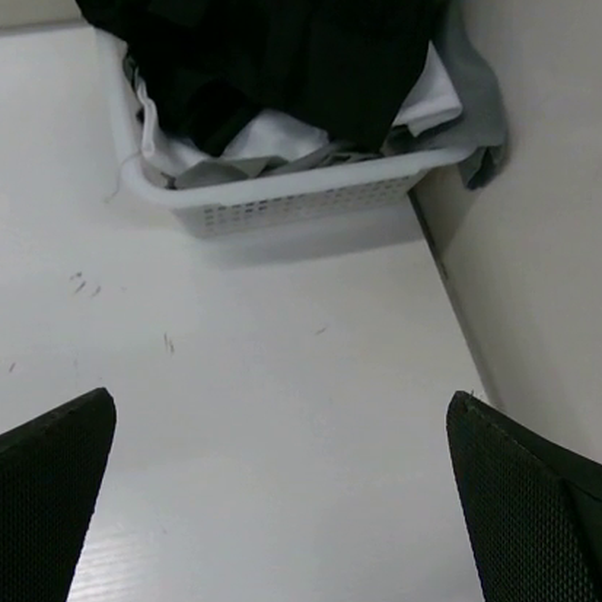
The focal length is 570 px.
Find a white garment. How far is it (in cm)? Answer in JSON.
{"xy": [432, 105], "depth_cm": 39.6}
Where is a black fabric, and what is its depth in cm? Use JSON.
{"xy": [328, 54], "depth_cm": 37.3}
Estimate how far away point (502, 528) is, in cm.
10.7
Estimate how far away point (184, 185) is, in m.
0.40
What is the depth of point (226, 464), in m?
0.41
